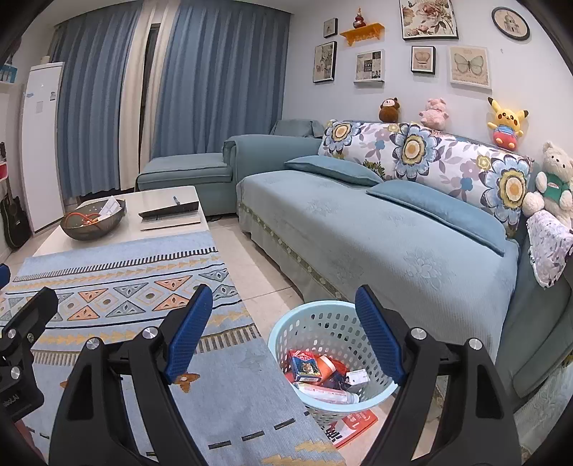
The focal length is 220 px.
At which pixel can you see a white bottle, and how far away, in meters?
(329, 393), 0.371 meters

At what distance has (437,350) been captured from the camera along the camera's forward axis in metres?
0.061

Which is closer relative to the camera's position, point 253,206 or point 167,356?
point 167,356

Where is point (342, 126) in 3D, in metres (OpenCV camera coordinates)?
(0.394, -0.738, 1.374)

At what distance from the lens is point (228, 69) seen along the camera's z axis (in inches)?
78.77

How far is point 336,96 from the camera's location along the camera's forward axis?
1.707 m

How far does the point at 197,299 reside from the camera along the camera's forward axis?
9.9cm

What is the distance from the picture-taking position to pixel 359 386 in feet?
1.317

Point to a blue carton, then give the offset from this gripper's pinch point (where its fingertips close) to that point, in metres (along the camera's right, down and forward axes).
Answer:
(304, 365), offset (0.042, 0.259, 0.301)

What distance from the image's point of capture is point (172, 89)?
183.2 centimetres

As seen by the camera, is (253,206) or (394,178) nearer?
(394,178)

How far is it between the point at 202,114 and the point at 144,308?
2.408 meters

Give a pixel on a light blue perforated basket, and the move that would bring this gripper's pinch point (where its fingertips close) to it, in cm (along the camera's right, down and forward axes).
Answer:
[315, 319], offset (6.9, 16.5, 35.7)

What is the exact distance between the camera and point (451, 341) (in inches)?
13.92

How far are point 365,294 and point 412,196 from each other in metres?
0.879

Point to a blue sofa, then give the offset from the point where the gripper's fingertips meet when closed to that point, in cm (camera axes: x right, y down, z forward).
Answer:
(376,236), offset (26.8, -2.5, 48.8)

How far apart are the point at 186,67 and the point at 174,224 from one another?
2.278 m

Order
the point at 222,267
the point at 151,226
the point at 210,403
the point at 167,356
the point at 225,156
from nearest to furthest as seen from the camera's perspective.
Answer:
the point at 167,356
the point at 210,403
the point at 222,267
the point at 151,226
the point at 225,156

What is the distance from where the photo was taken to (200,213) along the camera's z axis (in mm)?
739

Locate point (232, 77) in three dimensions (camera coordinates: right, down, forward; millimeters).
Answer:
(-618, -1806, 2060)

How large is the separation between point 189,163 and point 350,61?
64.85 inches
